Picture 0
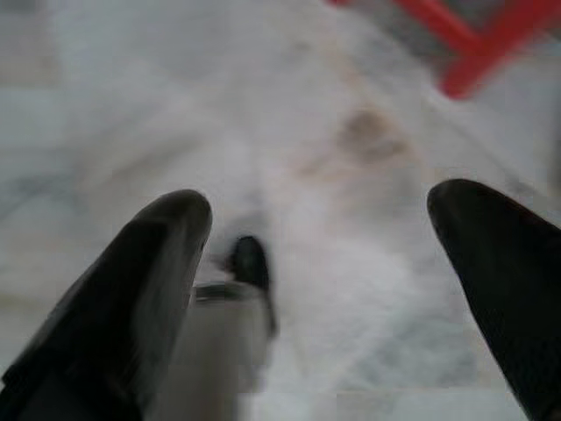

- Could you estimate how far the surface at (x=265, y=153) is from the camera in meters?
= 0.637
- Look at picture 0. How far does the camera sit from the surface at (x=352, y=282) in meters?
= 0.612
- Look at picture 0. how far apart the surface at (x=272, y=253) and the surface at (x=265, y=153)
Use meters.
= 0.180
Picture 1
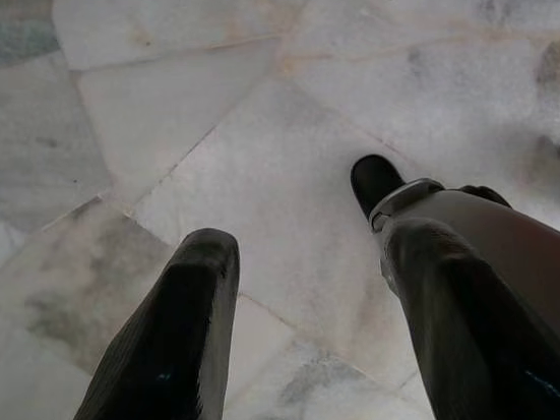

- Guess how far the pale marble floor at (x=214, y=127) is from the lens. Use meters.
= 0.647
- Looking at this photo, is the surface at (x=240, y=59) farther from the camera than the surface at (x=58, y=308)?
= Nope
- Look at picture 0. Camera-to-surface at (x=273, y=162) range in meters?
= 0.635
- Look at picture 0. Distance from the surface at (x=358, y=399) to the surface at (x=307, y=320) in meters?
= 0.161
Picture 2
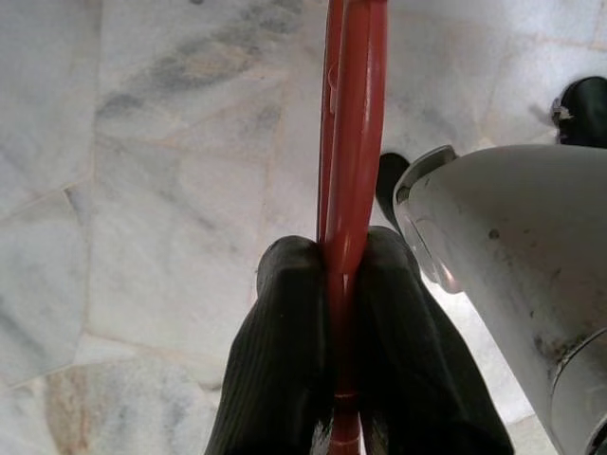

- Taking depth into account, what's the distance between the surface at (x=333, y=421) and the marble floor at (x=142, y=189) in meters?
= 0.667
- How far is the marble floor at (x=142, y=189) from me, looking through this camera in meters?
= 0.663
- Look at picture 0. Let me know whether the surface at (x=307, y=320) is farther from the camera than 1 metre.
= Nope
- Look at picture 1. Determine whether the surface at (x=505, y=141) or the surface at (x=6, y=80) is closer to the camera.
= surface at (x=505, y=141)
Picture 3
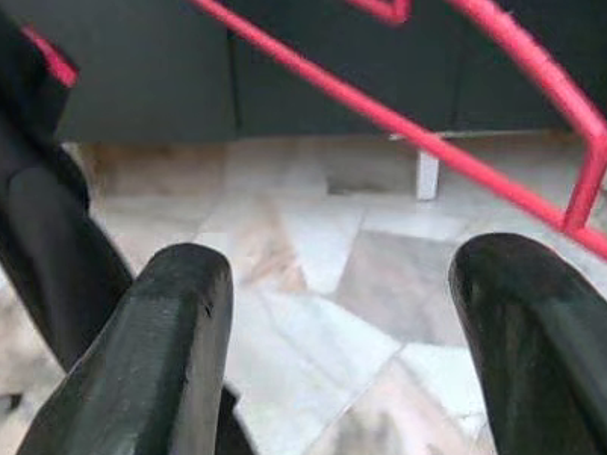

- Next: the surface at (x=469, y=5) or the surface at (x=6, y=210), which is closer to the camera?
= surface at (x=469, y=5)
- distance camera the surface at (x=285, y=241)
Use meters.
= 1.213
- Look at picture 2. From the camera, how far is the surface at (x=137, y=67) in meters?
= 0.628
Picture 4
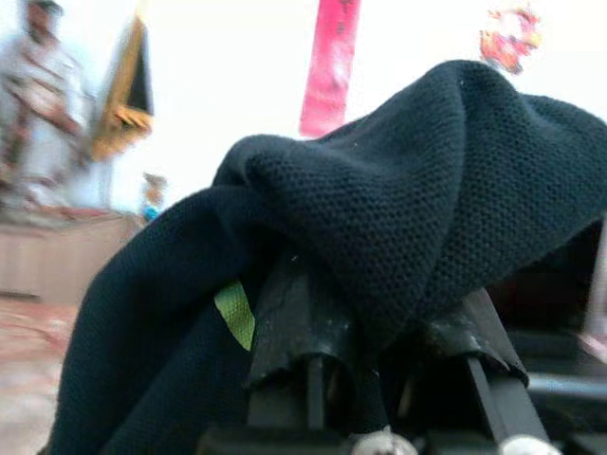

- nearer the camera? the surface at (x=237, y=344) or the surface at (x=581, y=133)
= surface at (x=581, y=133)
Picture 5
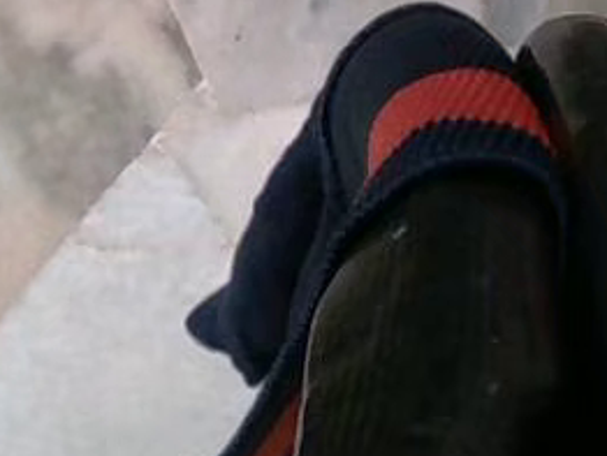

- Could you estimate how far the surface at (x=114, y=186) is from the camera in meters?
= 0.755
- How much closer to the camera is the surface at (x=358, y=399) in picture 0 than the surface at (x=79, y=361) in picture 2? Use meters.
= 0.137
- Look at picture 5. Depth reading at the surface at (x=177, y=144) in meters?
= 0.760
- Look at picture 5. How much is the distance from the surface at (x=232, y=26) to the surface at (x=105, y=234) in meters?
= 0.200
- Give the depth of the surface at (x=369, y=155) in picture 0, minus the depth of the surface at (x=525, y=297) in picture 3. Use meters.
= 0.564
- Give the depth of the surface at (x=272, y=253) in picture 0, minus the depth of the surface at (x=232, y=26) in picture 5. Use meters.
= -0.165
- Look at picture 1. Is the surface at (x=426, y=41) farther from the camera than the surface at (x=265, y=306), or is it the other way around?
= surface at (x=265, y=306)
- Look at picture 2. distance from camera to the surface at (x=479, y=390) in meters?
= 0.059
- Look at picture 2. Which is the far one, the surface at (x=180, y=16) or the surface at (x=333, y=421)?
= surface at (x=180, y=16)
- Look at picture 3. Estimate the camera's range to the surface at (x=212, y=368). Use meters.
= 0.081
